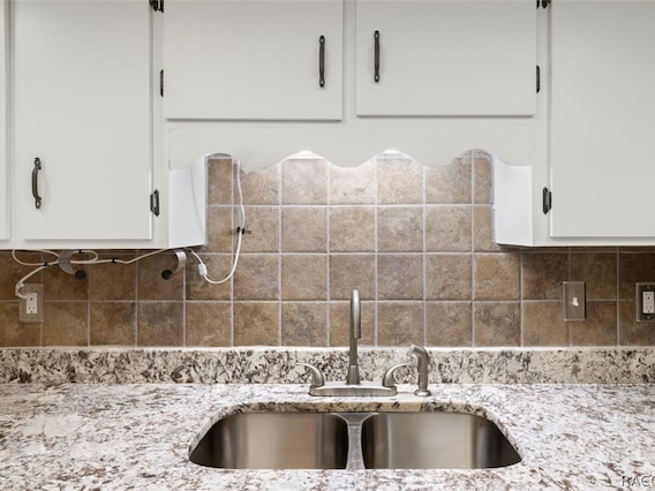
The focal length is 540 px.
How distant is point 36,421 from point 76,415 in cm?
9

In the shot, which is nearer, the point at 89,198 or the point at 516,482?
the point at 516,482

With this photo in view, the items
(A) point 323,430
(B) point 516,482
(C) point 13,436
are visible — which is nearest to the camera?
(B) point 516,482

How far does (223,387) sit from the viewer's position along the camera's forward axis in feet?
5.66

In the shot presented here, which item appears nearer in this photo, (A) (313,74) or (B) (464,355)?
(A) (313,74)

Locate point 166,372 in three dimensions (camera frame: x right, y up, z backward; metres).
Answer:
(-0.52, -0.41, -1.77)

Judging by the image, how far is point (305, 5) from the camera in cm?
145

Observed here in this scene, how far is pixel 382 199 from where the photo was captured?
177cm

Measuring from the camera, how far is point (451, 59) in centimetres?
144

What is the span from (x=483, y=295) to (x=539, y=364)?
28cm

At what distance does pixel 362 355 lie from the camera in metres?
1.74

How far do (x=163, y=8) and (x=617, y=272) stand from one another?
5.25 feet

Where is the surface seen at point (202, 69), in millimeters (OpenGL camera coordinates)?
(-335, 472, -1459)

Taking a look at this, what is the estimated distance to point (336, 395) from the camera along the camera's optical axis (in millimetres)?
1633

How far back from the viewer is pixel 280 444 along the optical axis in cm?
162

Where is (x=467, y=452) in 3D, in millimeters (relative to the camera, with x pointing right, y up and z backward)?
(412, -608, -1577)

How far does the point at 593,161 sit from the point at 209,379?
4.34 ft

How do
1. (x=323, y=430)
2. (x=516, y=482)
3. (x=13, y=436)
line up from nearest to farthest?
(x=516, y=482)
(x=13, y=436)
(x=323, y=430)

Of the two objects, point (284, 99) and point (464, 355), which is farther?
point (464, 355)

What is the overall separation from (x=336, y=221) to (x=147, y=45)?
76 centimetres

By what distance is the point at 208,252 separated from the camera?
179 centimetres

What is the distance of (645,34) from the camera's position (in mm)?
1424

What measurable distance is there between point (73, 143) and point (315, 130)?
0.66 m
